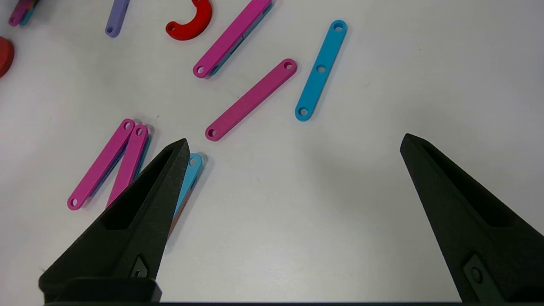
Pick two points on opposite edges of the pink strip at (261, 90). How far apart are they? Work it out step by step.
Real size ≈ 12.8 cm
Edges: (207, 138), (294, 61)
Size in the image = sqrt((294 - 207)^2 + (138 - 61)^2) = 116 px
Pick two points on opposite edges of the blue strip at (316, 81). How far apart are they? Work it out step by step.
Real size ≈ 11.9 cm
Edges: (300, 120), (342, 20)
Size in the image = sqrt((342 - 300)^2 + (120 - 20)^2) = 108 px
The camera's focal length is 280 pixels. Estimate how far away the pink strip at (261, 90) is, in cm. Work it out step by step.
Distance = focal length * real size / size in the image = 280 * 12.8 / 116 = 30.9 cm
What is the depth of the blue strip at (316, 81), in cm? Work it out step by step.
Distance = focal length * real size / size in the image = 280 * 11.9 / 108 = 30.9 cm
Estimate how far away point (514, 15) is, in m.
0.27
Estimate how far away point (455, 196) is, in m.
0.09
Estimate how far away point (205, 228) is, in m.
0.29
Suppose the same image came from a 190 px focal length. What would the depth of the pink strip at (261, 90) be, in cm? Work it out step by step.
Distance = focal length * real size / size in the image = 190 * 12.8 / 116 = 21.0 cm
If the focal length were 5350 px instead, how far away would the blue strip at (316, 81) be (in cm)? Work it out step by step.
Distance = focal length * real size / size in the image = 5350 * 11.9 / 108 = 589.5 cm
